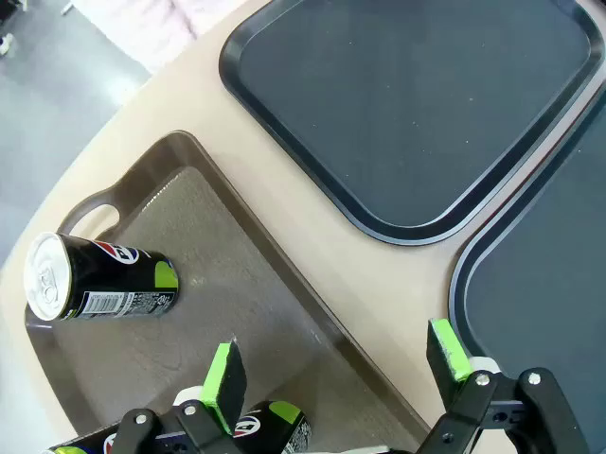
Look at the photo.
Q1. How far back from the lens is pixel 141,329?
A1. 26.8 centimeters.

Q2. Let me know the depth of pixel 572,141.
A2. 21.8 centimeters.

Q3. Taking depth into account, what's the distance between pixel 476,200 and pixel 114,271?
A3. 25.2 centimeters.

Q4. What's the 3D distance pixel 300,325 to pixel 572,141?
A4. 27.2 centimeters.

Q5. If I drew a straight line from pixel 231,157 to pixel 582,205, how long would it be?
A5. 29.4 centimeters.

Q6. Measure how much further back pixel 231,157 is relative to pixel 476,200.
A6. 4.3 centimeters.

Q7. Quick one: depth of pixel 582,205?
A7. 21.1 centimeters.

